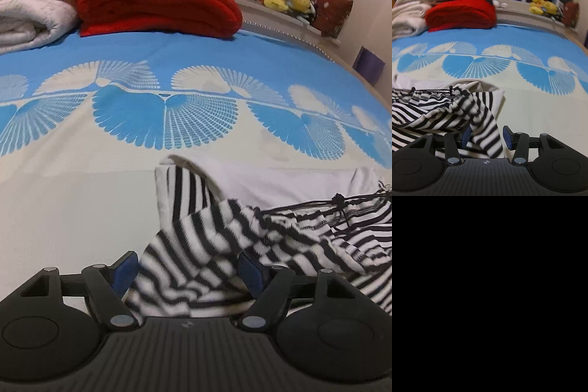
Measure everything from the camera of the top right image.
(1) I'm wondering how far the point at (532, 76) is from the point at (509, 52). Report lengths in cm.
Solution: roughly 18.1 centimetres
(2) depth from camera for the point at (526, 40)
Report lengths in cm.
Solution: 61.4 centimetres.
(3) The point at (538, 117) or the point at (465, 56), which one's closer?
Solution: It looks like the point at (538, 117) is nearer.
